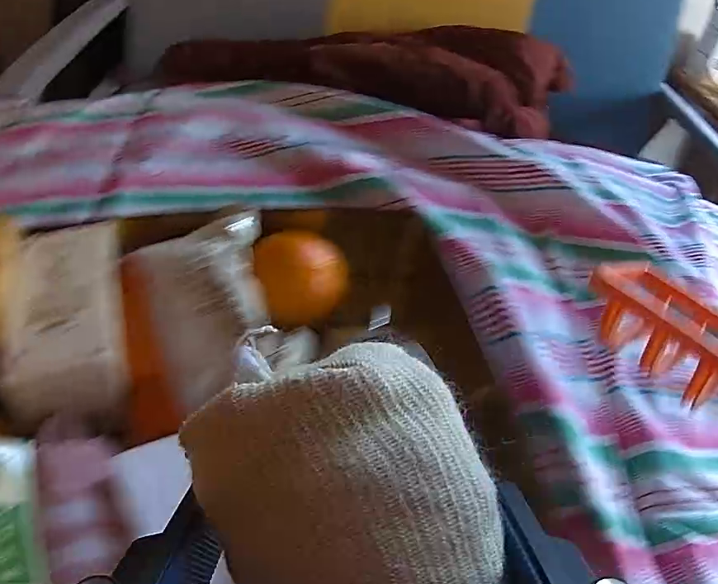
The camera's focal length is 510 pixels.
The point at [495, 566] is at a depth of 0.083 m.
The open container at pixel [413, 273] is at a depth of 0.294 m.
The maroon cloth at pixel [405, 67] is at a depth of 0.615 m.
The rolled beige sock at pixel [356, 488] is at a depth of 0.083 m.
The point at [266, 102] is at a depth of 0.436 m.
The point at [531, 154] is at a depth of 0.466 m.
